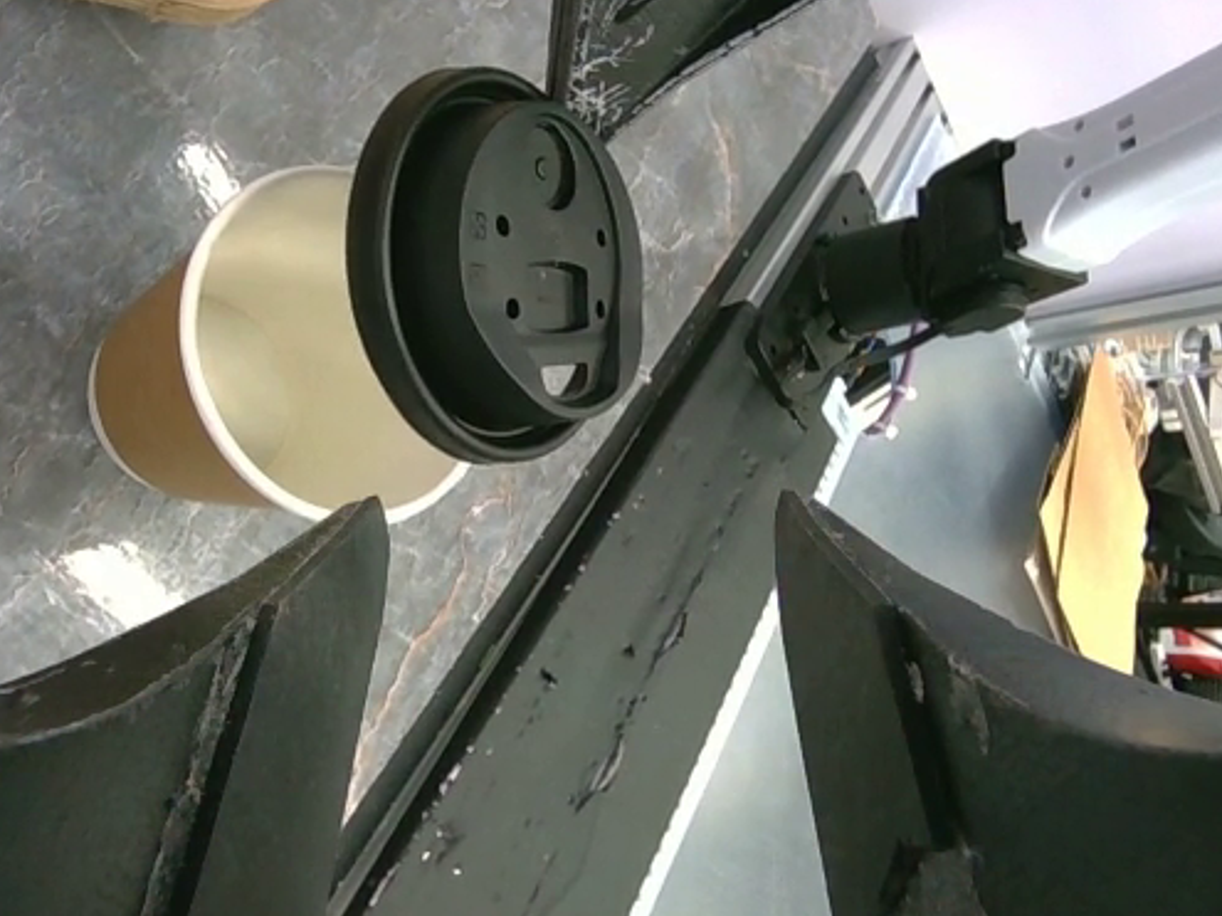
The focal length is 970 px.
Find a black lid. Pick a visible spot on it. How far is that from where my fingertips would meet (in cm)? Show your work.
Where the fingertips would meet: at (578, 522), depth ≈ 14.9 cm
Black lid: at (490, 230), depth ≈ 19.2 cm
Forward = object depth - fingertip depth = 19.2 - 14.9 = 4.3 cm
Right of the fingertips ≈ -1.8 cm
Down from the fingertips ≈ -5.2 cm
Straight-line distance = sqrt(forward^2 + right^2 + down^2) = sqrt(4.3^2 + (-1.8)^2 + (-5.2)^2) = 7.0 cm
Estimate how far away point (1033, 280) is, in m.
0.49
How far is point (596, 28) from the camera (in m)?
0.21
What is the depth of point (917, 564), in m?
0.65
